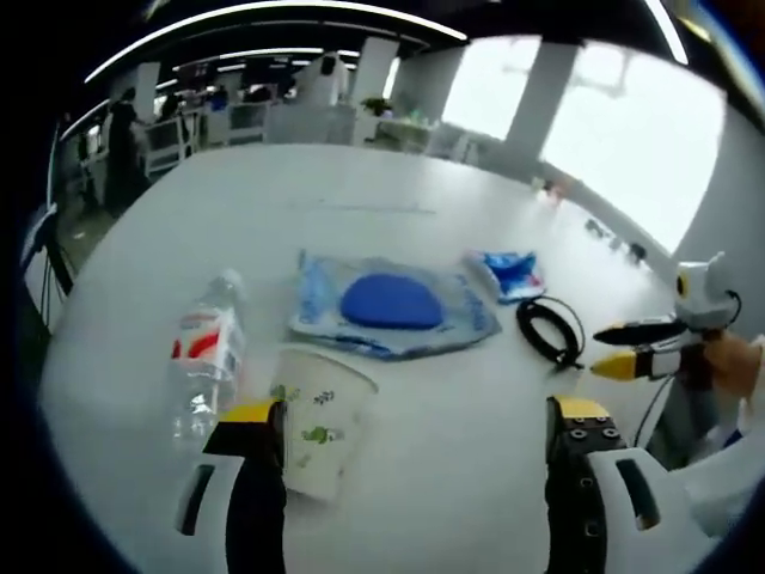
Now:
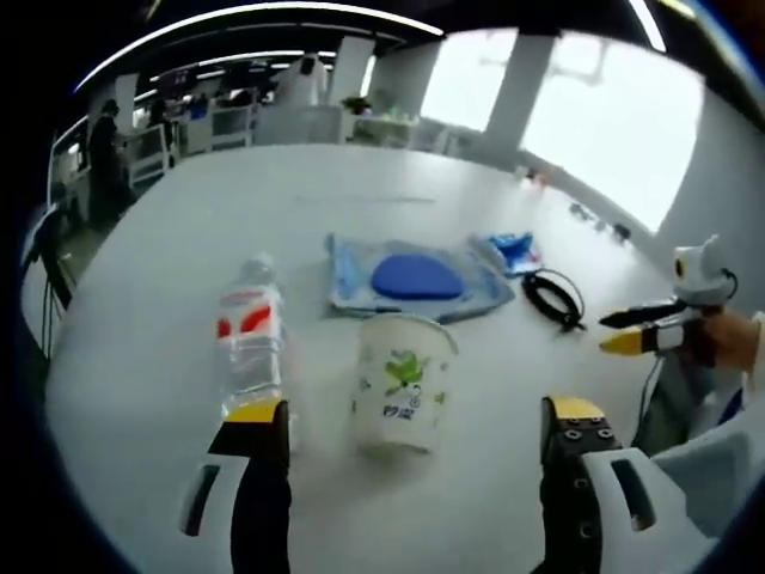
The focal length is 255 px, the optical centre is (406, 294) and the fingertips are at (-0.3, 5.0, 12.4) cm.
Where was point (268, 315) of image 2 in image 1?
[215, 341]
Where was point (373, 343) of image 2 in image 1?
[288, 383]
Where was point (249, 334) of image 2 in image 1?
[195, 360]
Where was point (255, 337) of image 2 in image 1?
[200, 364]
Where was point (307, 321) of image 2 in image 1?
[269, 342]
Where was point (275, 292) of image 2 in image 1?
[230, 316]
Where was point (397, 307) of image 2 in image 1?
[360, 337]
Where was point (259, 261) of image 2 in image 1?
[226, 278]
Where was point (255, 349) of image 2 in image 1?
[199, 375]
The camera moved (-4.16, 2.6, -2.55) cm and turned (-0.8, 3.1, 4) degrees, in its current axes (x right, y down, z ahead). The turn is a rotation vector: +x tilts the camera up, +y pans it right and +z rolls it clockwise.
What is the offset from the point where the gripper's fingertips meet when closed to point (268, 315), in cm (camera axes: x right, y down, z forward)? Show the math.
In image 1: (215, 341)
Lens distortion: too large to triangulate
Depth by eye ≈ 15.5 cm
Right of the camera ≈ -9.5 cm
Down from the camera ≈ 1.4 cm
From the fingertips = (right, down, depth) - fingertips = (-9.5, 1.4, 15.5) - (-0.3, 5.0, 12.4) = (-9.2, -3.6, 3.1) cm
Between the fingers? no
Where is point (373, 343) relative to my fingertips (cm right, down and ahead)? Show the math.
In image 1: (288, 383)
Lens distortion: too large to triangulate
Depth by eye ≈ 15.3 cm
Right of the camera = (x - centre x) · depth / focal length = (373 - 406) · 15.3 / 255 = -2.0 cm
Down from the camera = (y - centre y) · depth / focal length = (343 - 294) · 15.3 / 255 = 2.9 cm
From the fingertips = (right, down, depth) - fingertips = (-2.0, 2.9, 15.3) - (-0.3, 5.0, 12.4) = (-1.7, -2.1, 2.9) cm
Between the fingers? no
